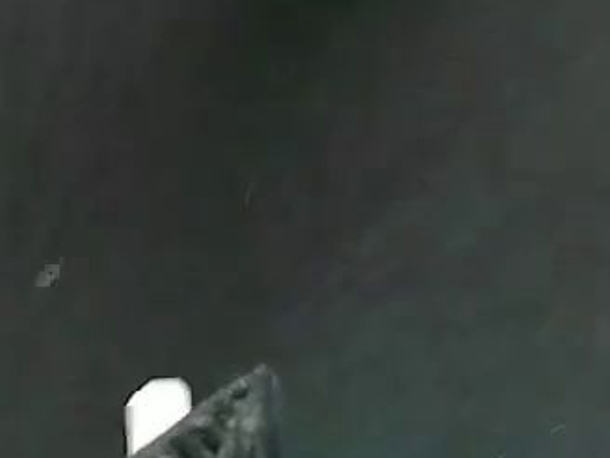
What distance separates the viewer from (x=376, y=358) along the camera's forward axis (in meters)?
0.202

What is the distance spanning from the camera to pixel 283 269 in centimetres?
20.7

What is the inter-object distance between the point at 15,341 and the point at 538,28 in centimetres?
15.5

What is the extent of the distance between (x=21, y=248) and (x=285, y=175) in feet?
0.215

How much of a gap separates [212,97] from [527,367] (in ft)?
0.341

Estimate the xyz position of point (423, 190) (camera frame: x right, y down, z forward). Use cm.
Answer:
(3.0, -1.0, 21.4)

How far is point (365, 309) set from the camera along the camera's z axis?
0.674 ft

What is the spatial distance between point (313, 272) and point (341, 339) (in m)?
0.018

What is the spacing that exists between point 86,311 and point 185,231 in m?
0.030

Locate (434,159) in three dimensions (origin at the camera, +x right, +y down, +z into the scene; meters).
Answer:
(0.033, -0.018, 0.216)

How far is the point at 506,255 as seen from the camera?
0.211 meters

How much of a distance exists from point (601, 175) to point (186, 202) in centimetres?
10.7

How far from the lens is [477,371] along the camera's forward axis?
20.3 centimetres

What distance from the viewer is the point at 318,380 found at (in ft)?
0.657

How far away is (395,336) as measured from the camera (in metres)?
0.204

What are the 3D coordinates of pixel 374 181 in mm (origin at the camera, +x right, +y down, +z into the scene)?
(18, -12, 214)

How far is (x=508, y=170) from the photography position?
0.217 meters

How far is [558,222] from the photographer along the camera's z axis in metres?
0.214
